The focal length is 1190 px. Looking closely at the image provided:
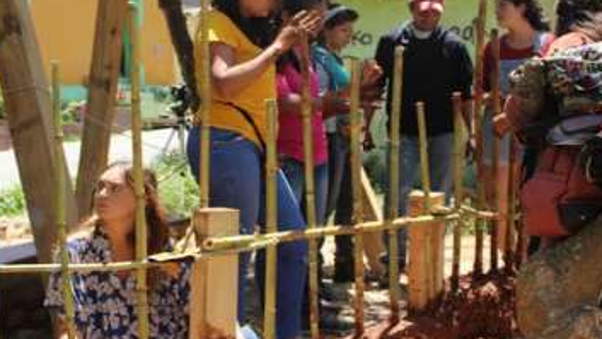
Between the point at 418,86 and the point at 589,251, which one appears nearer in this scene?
the point at 589,251

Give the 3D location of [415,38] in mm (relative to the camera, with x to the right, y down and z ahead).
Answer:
(600, -693, 6360)

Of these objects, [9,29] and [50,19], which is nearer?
[9,29]

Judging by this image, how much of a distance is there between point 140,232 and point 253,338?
661 mm

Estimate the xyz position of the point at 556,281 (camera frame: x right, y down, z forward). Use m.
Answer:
(0.77, 0.34, 3.68)

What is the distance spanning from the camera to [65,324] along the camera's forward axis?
3528mm

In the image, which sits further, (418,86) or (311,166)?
(418,86)

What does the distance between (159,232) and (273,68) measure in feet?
2.53

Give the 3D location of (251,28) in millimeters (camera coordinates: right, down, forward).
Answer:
(-177, -506, 4267)

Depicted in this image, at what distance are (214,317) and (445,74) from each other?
10.1 ft

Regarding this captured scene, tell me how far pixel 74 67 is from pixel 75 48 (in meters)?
0.35

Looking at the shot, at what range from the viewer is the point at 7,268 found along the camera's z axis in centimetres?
344

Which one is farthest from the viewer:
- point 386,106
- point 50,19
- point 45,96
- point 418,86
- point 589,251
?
point 50,19

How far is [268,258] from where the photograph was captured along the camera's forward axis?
370 cm

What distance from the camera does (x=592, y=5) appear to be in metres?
4.25

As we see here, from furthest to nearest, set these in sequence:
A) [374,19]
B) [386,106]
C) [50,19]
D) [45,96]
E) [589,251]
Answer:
[50,19]
[374,19]
[386,106]
[45,96]
[589,251]

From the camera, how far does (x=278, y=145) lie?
4.73 meters

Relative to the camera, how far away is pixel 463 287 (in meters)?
4.69

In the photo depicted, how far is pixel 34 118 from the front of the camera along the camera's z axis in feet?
14.1

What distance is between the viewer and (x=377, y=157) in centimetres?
1129

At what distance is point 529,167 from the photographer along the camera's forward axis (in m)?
4.41

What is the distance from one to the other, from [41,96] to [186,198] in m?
5.70

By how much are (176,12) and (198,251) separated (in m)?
3.72
